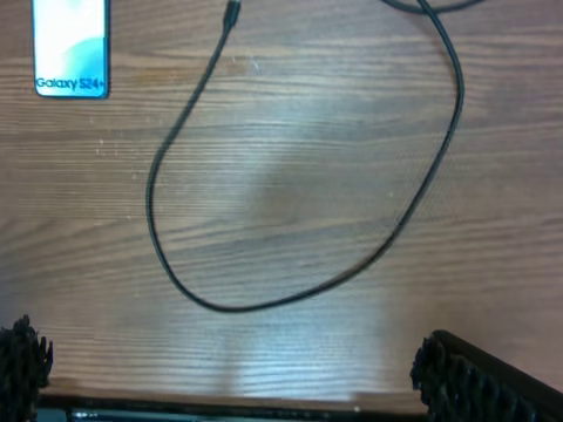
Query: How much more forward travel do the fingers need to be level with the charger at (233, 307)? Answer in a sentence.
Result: The forward offset of the charger at (233, 307) from the gripper's fingertips along the gripper's pointing direction is 24.2 cm.
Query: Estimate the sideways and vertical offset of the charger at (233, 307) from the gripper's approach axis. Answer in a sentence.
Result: The sideways and vertical offset from the gripper's axis to the charger at (233, 307) is 0.8 cm to the left and 18.3 cm down.
